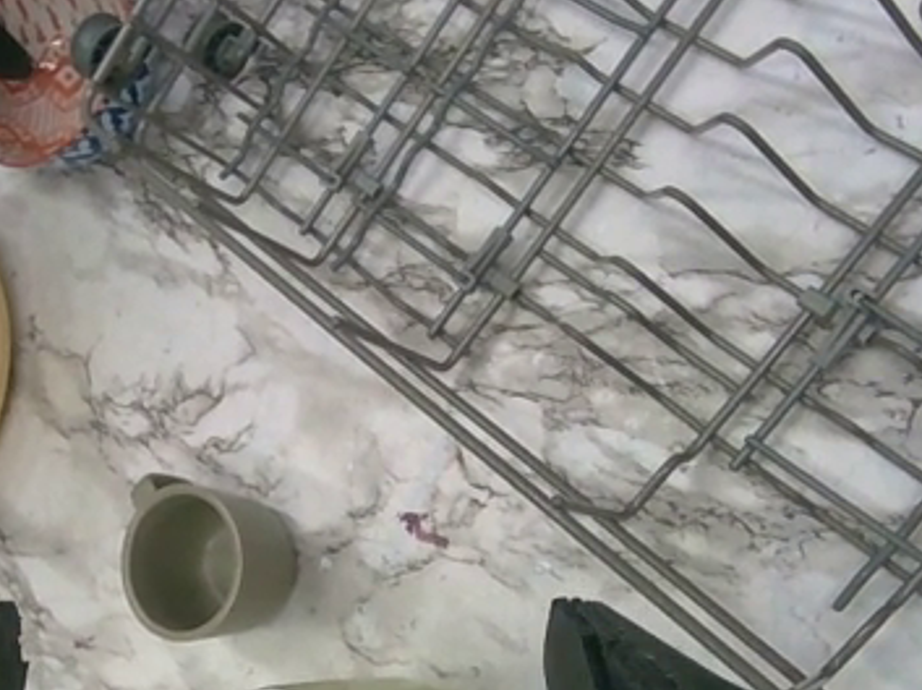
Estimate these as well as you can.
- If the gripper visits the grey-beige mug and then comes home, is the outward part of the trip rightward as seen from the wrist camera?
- no
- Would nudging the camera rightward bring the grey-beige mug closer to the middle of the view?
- no
